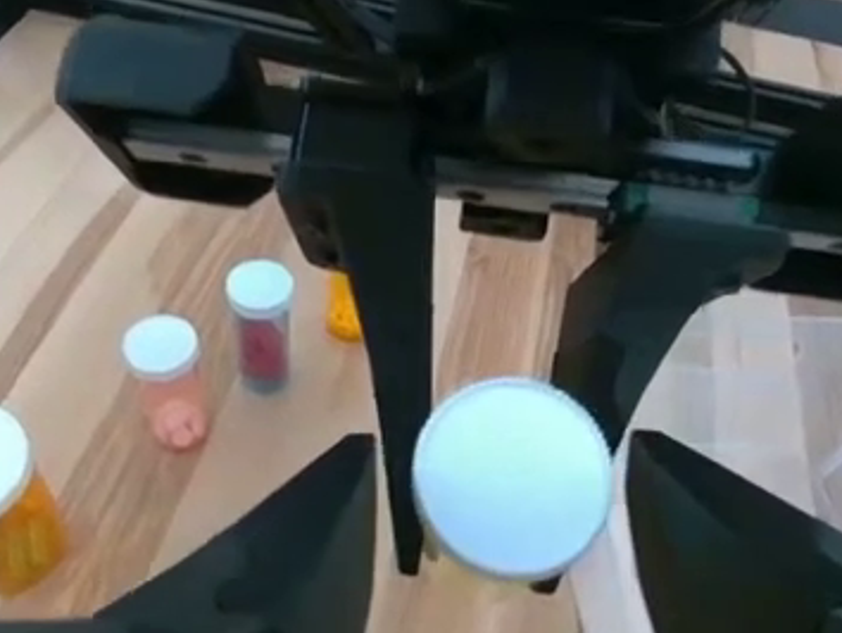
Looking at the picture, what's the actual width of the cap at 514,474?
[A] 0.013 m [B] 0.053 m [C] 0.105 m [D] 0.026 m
[D]
